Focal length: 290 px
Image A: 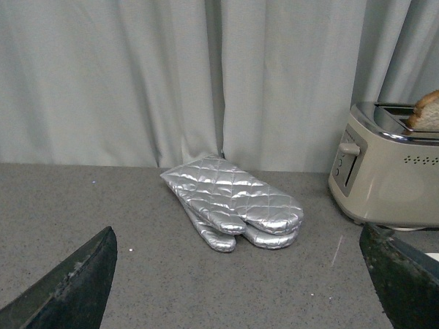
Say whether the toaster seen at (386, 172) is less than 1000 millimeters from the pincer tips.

yep

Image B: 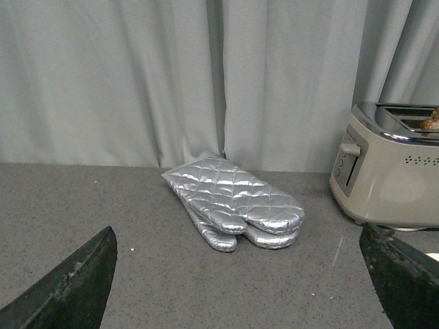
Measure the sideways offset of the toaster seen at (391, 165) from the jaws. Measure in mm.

right 275 millimeters

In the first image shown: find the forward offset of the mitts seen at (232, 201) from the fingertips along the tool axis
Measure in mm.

369 millimeters

